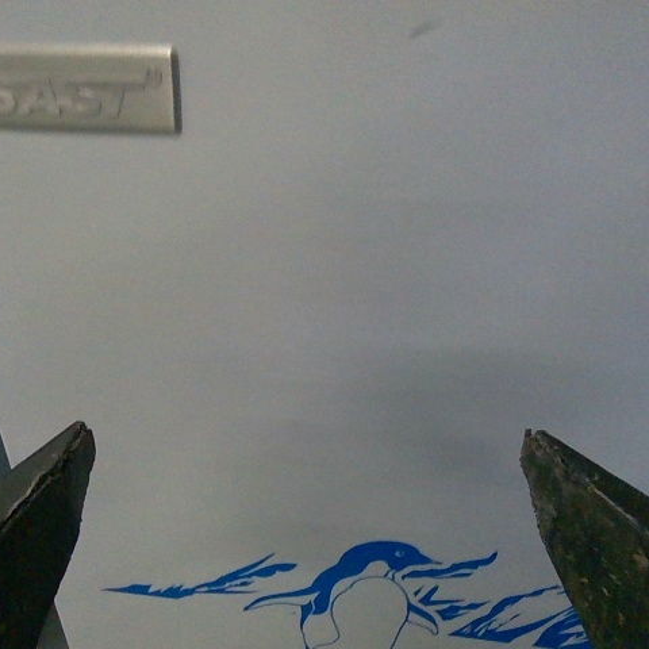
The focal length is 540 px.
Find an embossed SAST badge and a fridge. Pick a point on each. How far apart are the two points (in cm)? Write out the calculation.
Embossed SAST badge: pixel (68, 87), depth ≈ 18.9 cm
Fridge: pixel (342, 272), depth ≈ 21.0 cm
Gap across the image ≈ 11.8 cm
Depth gap = 21.0 − 18.9 = 2.1 cm
Total distance = √(gap across the image² + depth gap²) = √(11.8² + 2.1²) = 12.0 cm
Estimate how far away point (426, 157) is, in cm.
18.7
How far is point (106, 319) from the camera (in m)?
0.232
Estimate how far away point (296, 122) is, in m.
0.186
